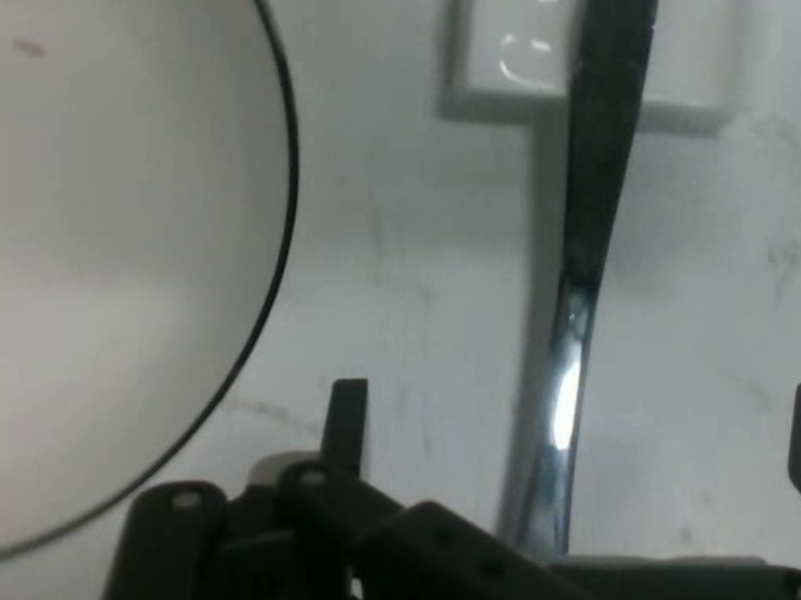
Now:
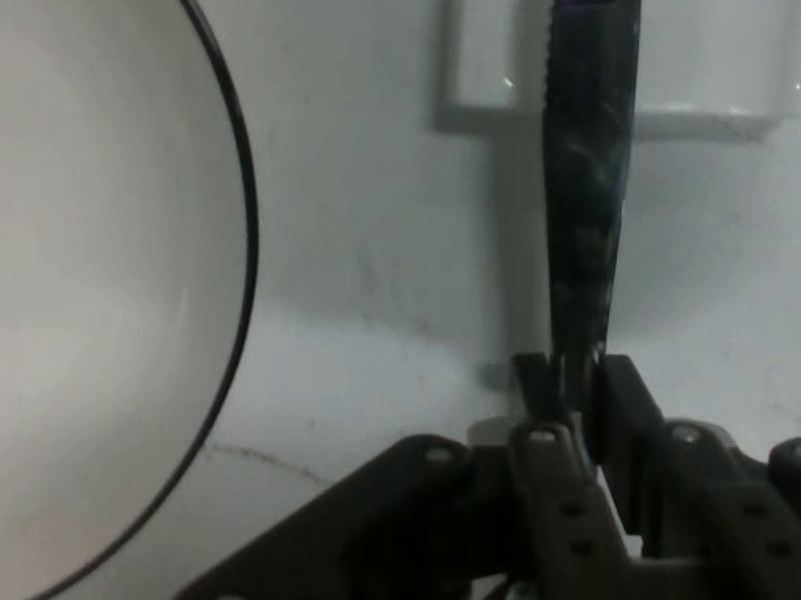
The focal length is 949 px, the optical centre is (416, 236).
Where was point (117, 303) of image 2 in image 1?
[152, 261]
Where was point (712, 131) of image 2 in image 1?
[676, 127]
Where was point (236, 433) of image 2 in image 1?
[254, 389]
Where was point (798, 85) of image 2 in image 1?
[745, 87]
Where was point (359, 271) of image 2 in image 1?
[370, 241]
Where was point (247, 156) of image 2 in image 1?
[291, 117]
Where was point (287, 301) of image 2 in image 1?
[304, 266]
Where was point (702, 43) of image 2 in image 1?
[671, 45]
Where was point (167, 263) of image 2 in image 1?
[201, 225]
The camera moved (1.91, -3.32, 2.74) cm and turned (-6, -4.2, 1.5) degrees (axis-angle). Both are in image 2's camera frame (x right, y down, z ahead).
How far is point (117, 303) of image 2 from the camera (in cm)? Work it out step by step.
In image 1: (152, 261)
Lens distortion: small
Corrected for the turn = (152, 261) rotated by (6, 4.2, -1.5) degrees = (225, 168)
Parallax in y = 168 − 303 = -135 px
Pixels from centre = 168 − 236 = -68 px
Depth = (focal length × move down − pixels from centre × move ahead) ÷ parallax = (949 × (-3.32) − (-68) × 2.74) ÷ (-135) = (-3150.68 − (-186.32)) ÷ (-135) = -2964.36 ÷ (-135) = 22.0 cm
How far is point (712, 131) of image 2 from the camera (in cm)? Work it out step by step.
In image 1: (676, 127)
Lens distortion: small
Corrected for the turn = (676, 127) rotated by (6, 4.2, -1.5) degrees = (754, 13)
Parallax in y = 13 − 131 = -118 px
Pixels from centre = 13 − 236 = -223 px
Depth = (focal length × move down − pixels from centre × move ahead) ÷ parallax = (949 × (-3.32) − (-223) × 2.74) ÷ (-118) = (-3150.68 − (-611.02)) ÷ (-118) = -2539.66 ÷ (-118) = 21.5 cm
